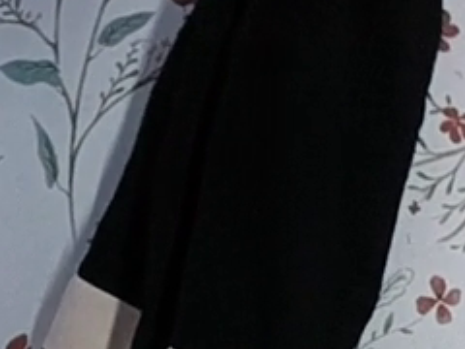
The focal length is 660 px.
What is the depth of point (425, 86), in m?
0.20
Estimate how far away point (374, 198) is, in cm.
19.0
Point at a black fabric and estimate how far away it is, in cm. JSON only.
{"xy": [245, 231], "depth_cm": 18.7}
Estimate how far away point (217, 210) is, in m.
0.19
